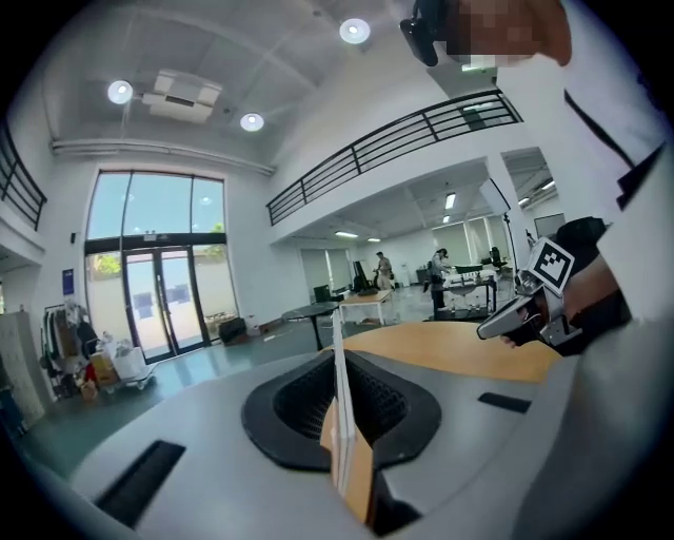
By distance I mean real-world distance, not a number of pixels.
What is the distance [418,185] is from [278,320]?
4666mm

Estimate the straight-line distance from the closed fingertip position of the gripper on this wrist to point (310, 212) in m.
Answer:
3.48

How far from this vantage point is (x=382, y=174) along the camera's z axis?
2.26 metres

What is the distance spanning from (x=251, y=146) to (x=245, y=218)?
7.620 ft

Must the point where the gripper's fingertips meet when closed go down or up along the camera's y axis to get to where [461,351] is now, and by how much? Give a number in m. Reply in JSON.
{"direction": "down", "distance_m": 0.215}

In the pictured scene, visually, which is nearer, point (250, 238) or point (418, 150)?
point (418, 150)

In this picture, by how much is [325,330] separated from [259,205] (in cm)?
386.8

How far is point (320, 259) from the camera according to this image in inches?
237.56

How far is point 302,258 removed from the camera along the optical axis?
17.417 feet

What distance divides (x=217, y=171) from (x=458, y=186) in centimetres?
584.5

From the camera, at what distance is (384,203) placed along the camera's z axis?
11.091ft

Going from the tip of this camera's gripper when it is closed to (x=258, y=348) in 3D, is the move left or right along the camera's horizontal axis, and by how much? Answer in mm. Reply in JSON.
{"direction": "left", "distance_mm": 1441}

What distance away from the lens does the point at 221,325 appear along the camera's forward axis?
2938mm

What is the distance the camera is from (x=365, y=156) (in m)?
2.51

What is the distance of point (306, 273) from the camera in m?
5.43

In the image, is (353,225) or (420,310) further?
(353,225)

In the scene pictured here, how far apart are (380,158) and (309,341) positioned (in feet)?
11.62

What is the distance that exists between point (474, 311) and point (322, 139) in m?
4.52

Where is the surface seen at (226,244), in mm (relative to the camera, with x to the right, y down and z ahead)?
(-2707, -832, 3516)

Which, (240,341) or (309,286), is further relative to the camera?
(309,286)

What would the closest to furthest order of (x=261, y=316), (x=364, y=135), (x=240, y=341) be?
1. (x=364, y=135)
2. (x=240, y=341)
3. (x=261, y=316)

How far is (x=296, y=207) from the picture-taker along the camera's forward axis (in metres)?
3.70

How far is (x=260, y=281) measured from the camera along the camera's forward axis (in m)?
3.98

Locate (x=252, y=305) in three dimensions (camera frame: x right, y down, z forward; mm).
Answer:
(-2071, 701, 3704)

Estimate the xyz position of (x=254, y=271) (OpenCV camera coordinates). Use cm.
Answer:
(-208.8, -14.8, 387.2)

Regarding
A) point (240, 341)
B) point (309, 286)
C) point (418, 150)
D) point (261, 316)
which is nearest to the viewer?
point (418, 150)

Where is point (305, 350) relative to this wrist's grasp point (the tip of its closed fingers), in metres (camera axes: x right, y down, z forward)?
(-0.481, 1.137, 2.326)
